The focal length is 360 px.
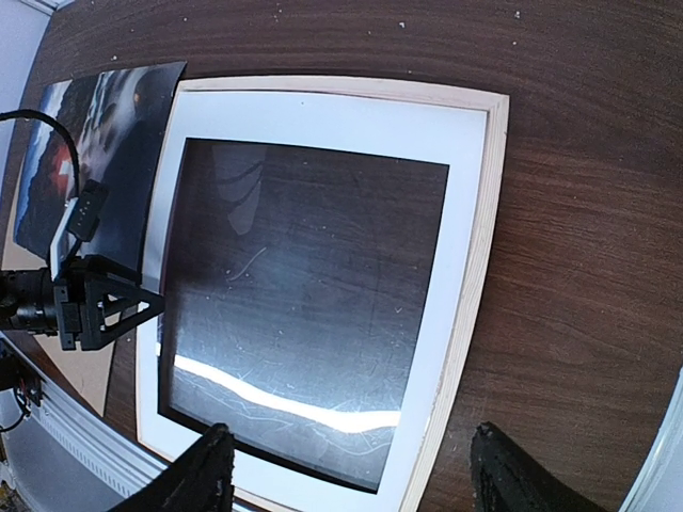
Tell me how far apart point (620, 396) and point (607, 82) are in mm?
282

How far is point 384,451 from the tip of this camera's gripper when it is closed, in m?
0.242

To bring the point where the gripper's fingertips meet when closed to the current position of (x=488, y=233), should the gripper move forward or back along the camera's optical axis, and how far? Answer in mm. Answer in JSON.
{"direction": "forward", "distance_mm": 179}

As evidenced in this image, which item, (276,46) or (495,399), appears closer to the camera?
(495,399)

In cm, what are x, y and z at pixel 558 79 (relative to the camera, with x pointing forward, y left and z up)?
(25.7, -18.7, 15.4)

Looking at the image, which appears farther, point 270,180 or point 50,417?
point 50,417

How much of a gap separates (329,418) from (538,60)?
37.9cm

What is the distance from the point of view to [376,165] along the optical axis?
300mm

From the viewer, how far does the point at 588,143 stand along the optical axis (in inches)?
9.91

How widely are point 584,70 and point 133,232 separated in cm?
49.8

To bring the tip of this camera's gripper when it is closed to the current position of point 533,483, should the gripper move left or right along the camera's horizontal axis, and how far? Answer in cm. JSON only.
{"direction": "right", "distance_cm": 3.7}

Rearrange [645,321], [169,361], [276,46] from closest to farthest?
[645,321]
[276,46]
[169,361]

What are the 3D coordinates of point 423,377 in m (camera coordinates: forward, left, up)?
(0.286, -0.064, -0.103)

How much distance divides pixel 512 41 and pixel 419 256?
0.714 ft

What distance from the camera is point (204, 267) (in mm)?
346

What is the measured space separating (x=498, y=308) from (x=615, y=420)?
0.164 m

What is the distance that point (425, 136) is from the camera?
0.286m

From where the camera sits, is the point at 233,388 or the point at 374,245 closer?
the point at 374,245

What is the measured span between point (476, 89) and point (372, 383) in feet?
0.888

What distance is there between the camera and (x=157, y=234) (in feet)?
1.185

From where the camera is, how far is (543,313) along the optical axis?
264mm

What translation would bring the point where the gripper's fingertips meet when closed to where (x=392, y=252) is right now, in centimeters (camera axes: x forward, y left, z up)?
(20.4, -3.6, 5.6)

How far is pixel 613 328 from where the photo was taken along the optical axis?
24.6 centimetres

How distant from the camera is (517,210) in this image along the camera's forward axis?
0.887 ft

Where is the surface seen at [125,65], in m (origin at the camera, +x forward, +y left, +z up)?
(0.392, 0.308, 0.262)

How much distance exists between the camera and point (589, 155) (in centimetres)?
25.2

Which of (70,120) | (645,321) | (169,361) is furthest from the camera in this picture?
(70,120)
